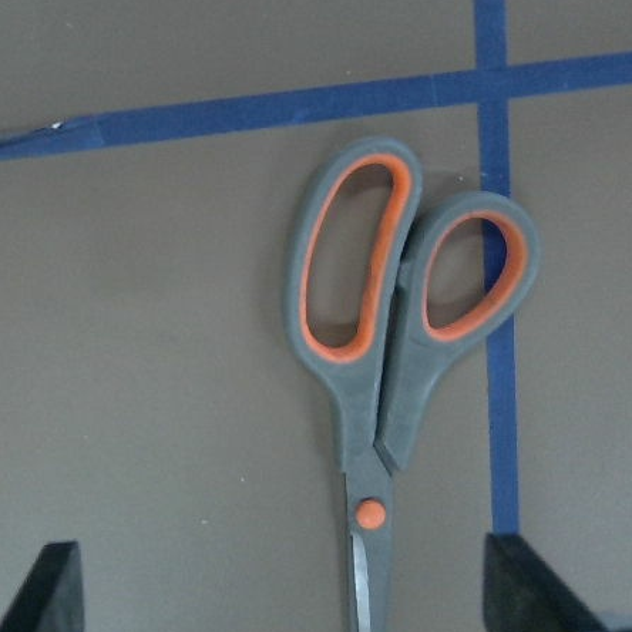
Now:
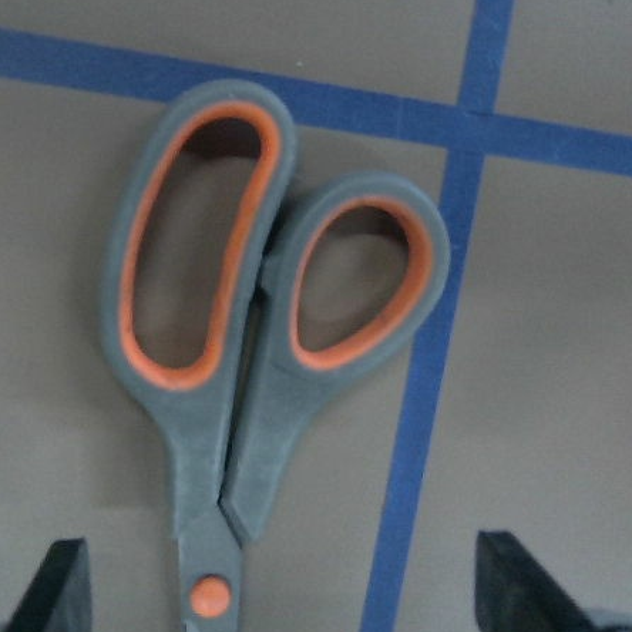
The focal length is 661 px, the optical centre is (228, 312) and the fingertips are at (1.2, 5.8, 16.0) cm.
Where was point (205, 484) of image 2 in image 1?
[364, 431]
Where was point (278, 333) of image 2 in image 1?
[414, 317]
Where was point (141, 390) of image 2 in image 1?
[317, 366]
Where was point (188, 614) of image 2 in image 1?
[354, 527]
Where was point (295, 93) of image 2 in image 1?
[350, 95]
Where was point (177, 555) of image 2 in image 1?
[345, 484]
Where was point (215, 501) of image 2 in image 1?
[372, 443]
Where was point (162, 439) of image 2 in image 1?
[333, 399]
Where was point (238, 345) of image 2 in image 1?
[385, 327]
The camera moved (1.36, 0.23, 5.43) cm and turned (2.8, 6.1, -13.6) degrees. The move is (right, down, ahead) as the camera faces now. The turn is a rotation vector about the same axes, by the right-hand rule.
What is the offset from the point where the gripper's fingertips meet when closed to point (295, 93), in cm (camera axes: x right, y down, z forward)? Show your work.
In image 1: (350, 95)
Lens distortion: small
With the camera's turn undone = (350, 95) rotated by (-2.8, -6.1, 13.6) degrees = (320, 159)
Parallax in y = 159 - 93 = 66 px
Pixels from centre = 159 - 312 = -153 px
Depth = (focal length · move down - pixels from centre · move ahead) / parallax = (661 · 0.23 - (-153) · 5.43) / 66 = (152.03 - (-830.79)) / 66 = 982.82 / 66 = 14.9 cm
Right of the camera = (x - centre x) · depth / focal length = (295 - 228) · 14.9 / 661 = 1.5 cm
Down from the camera = (y - centre y) · depth / focal length = (93 - 312) · 14.9 / 661 = -4.9 cm
From the fingertips = (right, down, depth) - fingertips = (1.5, -4.9, 14.9) - (1.2, 5.8, 16.0) = (0.3, -10.7, -1.1) cm
If I closed now, would that point be between the fingertips? no
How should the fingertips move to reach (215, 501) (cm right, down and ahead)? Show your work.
In image 1: (372, 443)
Lens distortion: small
With the camera's turn undone = (372, 443) rotated by (-2.8, -6.1, 13.6) degrees = (263, 496)
Parallax in x = 263 - 215 = 48 px
Pixels from centre = 263 - 228 = 35 px
Depth = (focal length · move right - pixels from centre · move ahead) / parallax = (661 · 1.36 - 35 · 5.43) / 48 = (898.96 - 190.05) / 48 = 708.91 / 48 = 14.8 cm
Right of the camera = (x - centre x) · depth / focal length = (215 - 228) · 14.8 / 661 = -0.3 cm
Down from the camera = (y - centre y) · depth / focal length = (501 - 312) · 14.8 / 661 = 4.2 cm
From the fingertips = (right, down, depth) - fingertips = (-0.3, 4.2, 14.8) - (1.2, 5.8, 16.0) = (-1.5, -1.6, -1.2) cm
If I closed now, would that point be between the fingertips? maybe
